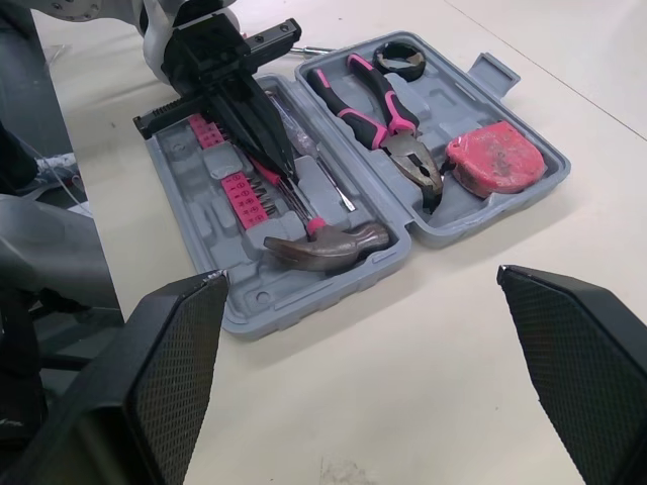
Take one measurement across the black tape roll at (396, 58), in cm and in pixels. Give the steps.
Physical size ≈ 4.4 cm
Endpoints: (375, 52), (424, 67)
Apparent size = sqrt((424 - 375)^2 + (67 - 52)^2) = 51 px
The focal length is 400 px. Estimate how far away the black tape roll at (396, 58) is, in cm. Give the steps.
Depth = focal length * physical size / apparent size = 400 * 4.4 / 51 = 34.5 cm
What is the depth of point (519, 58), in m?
0.38
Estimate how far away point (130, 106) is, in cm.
33.7
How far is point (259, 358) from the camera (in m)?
0.22
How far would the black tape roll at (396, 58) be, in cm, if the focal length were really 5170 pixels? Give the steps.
Depth = focal length * physical size / apparent size = 5170 * 4.4 / 51 = 446.0 cm
